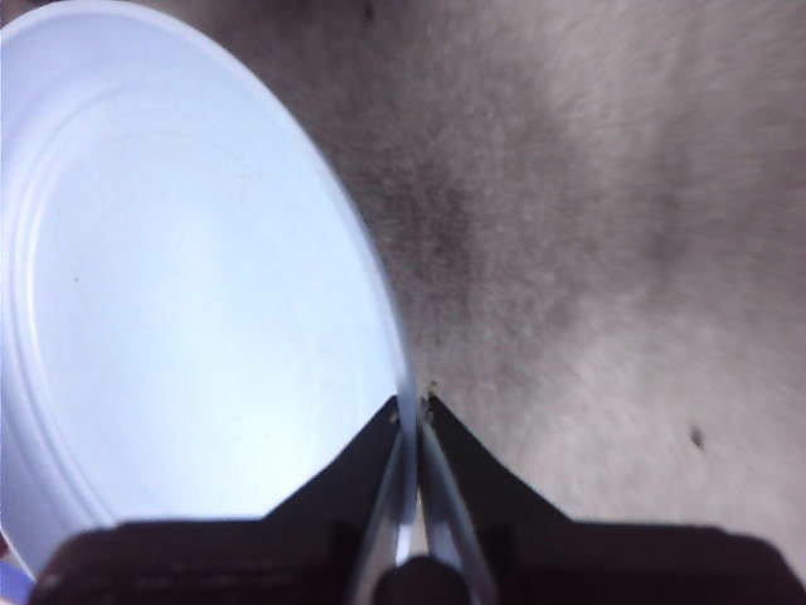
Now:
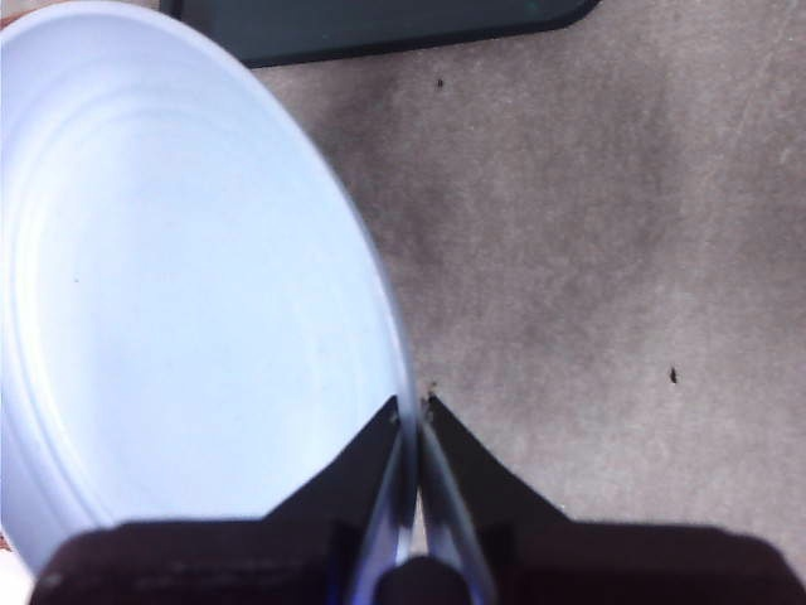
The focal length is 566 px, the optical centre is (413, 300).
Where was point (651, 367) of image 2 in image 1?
[668, 427]
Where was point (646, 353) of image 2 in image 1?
[661, 409]
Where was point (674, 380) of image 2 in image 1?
[699, 446]
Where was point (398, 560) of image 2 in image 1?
moved
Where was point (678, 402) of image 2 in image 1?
[704, 475]
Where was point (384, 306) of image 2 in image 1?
moved
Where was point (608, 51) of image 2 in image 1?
out of view
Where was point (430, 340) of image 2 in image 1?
hidden
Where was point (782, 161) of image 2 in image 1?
out of view
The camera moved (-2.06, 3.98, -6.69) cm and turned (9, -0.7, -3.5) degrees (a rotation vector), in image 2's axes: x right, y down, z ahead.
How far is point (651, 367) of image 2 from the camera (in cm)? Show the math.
Same point in image 1: (668, 427)
Lens distortion: small
Corrected for the turn = (668, 427) rotated by (-9, 0.7, 3.5) degrees = (678, 542)
Parallax in y = 542 - 367 = 175 px
Pixels from centre = 542 - 300 = 242 px
Depth = (focal length · move down - pixels from centre · move ahead) / parallax = (566 · 3.98 - 242 · (-6.69)) / 175 = (2252.68 - (-1618.98)) / 175 = 3871.66 / 175 = 22.1 cm
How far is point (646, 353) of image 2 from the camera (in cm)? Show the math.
Same point in image 1: (661, 409)
Lens distortion: small
Corrected for the turn = (661, 409) rotated by (-9, 0.7, 3.5) degrees = (671, 522)
Parallax in y = 522 - 353 = 169 px
Pixels from centre = 522 - 300 = 222 px
Depth = (focal length · move down - pixels from centre · move ahead) / parallax = (566 · 3.98 - 222 · (-6.69)) / 169 = (2252.68 - (-1485.18)) / 169 = 3737.86 / 169 = 22.1 cm
